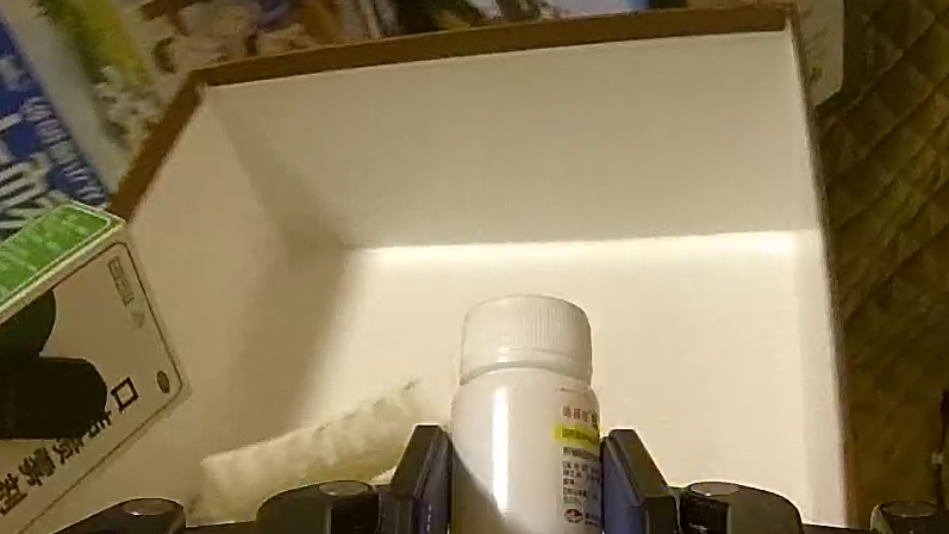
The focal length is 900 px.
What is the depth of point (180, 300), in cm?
34.1
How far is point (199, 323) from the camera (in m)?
0.354
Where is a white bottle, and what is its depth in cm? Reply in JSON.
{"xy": [523, 421], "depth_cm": 13.5}
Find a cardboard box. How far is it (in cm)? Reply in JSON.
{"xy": [26, 1], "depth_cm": 39.5}
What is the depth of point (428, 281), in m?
0.406
